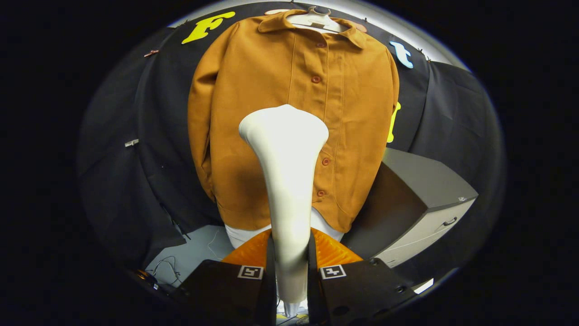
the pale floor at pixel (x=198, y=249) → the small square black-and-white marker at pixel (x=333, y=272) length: 1.388 m
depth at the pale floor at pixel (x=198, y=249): 0.891 m
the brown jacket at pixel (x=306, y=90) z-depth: 0.217 m
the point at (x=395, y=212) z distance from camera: 0.227 m
